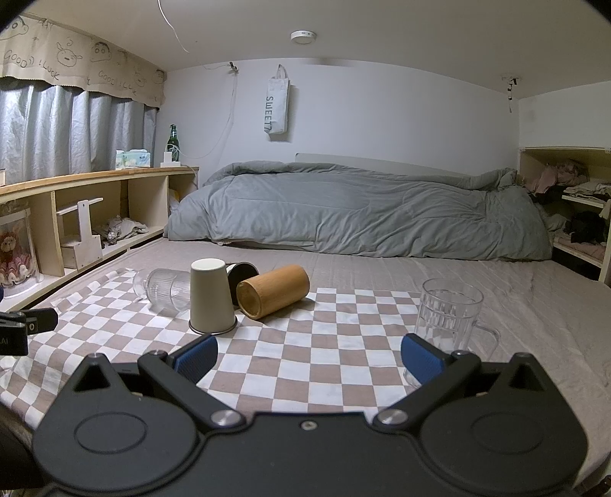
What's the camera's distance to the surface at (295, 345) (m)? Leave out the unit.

0.402

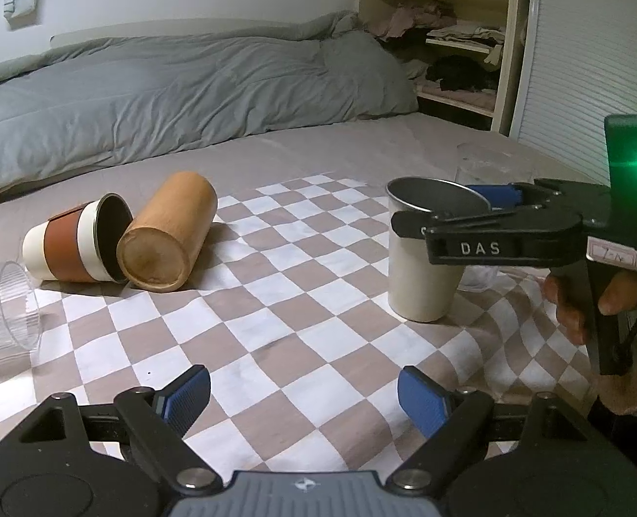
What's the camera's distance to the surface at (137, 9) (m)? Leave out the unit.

0.945

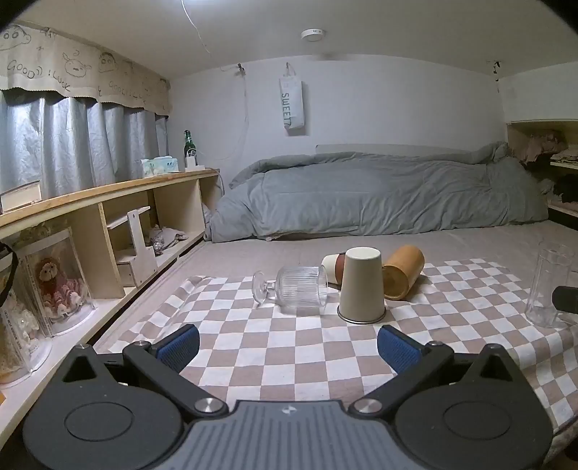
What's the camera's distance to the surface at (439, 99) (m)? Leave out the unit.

1.230

